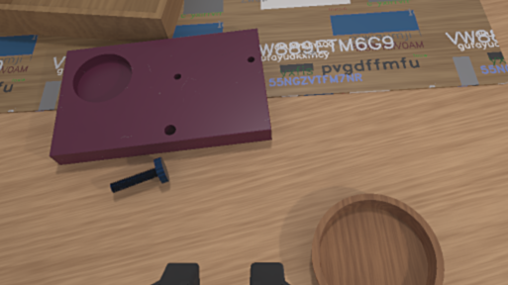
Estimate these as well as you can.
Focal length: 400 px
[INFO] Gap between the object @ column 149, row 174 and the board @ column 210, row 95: 0.8cm
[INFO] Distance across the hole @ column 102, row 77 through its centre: 4.9cm
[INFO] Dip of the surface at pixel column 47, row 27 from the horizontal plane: 90°
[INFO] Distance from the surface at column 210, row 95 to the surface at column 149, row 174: 7.6cm
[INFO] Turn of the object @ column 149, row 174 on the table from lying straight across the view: 20°
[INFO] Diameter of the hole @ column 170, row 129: 0.9cm
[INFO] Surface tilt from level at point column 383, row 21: 0°
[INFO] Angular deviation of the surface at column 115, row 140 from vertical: 90°
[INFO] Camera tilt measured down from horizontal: 63°
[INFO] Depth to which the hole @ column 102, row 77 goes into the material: 0.9cm
